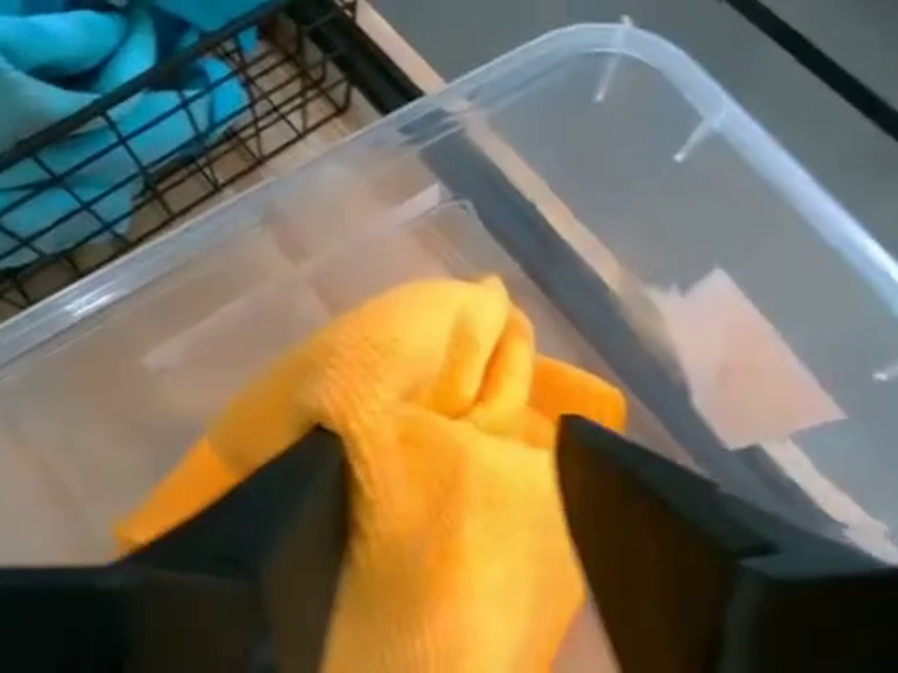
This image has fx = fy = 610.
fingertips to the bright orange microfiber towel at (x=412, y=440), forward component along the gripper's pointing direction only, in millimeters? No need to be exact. 6mm
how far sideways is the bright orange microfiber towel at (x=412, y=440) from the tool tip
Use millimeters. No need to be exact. Left by 9mm
